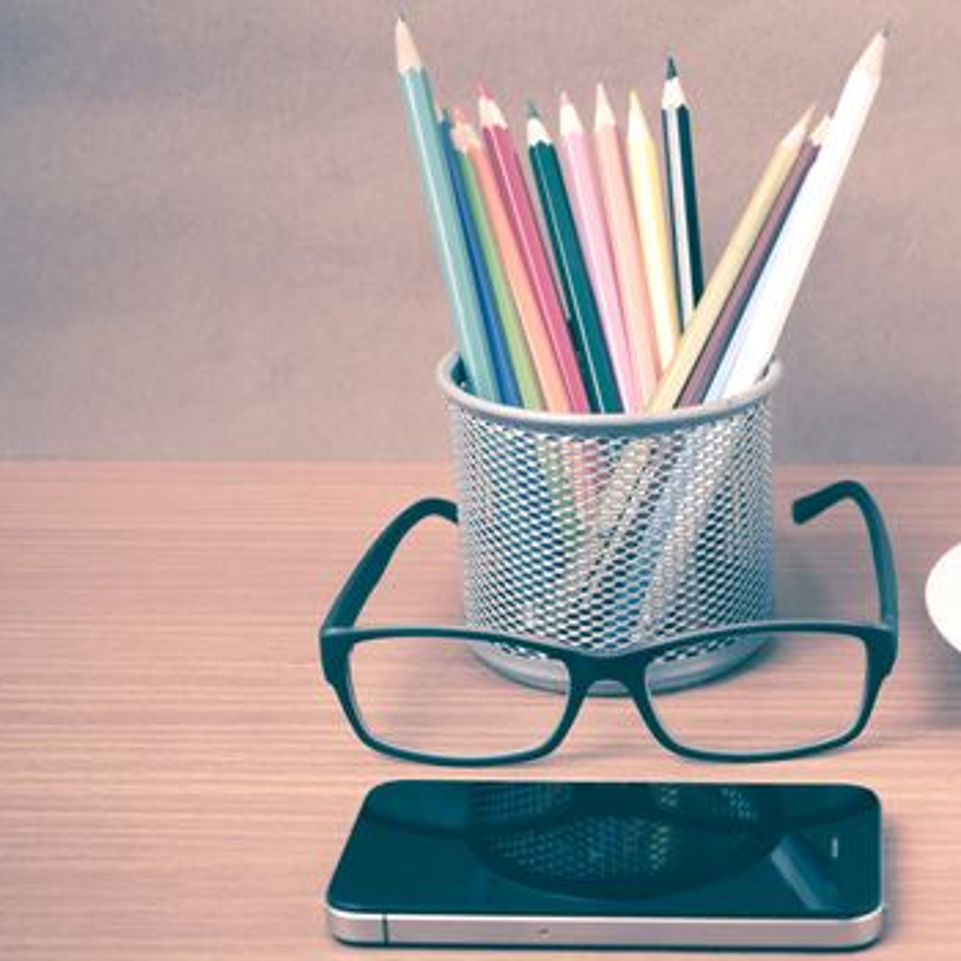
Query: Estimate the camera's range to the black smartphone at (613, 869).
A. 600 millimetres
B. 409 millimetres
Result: A
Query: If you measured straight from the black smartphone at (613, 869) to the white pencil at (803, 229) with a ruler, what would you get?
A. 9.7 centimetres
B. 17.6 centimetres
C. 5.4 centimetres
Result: B
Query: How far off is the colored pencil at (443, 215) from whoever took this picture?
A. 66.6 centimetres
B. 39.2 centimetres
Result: A
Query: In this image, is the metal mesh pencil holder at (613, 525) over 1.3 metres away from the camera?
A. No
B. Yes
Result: A
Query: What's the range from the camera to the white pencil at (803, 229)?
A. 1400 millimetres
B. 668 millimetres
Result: B
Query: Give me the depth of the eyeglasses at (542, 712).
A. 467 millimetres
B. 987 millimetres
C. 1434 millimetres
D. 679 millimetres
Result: D
